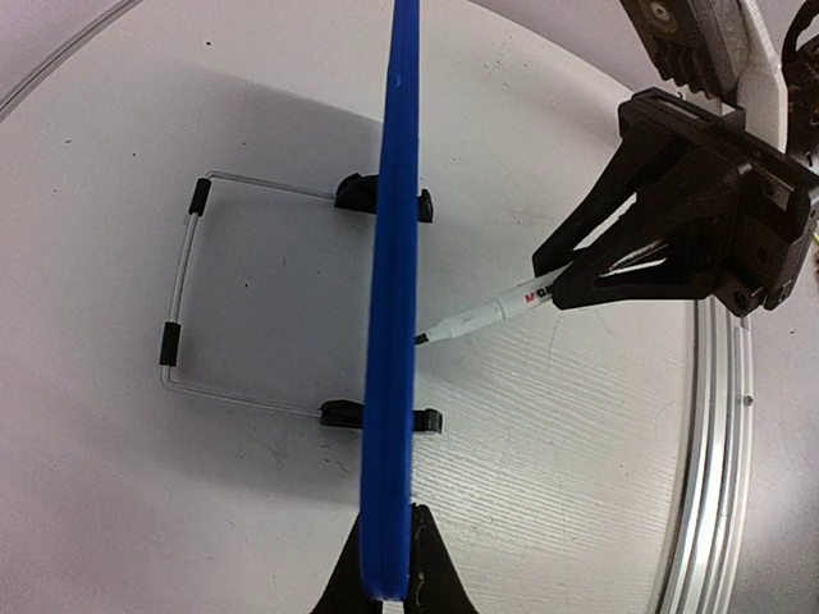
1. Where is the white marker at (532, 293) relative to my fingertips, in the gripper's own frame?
Right by 4.9 centimeters, up by 2.2 centimeters, forward by 8.0 centimeters.
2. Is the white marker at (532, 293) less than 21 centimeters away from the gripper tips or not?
Yes.
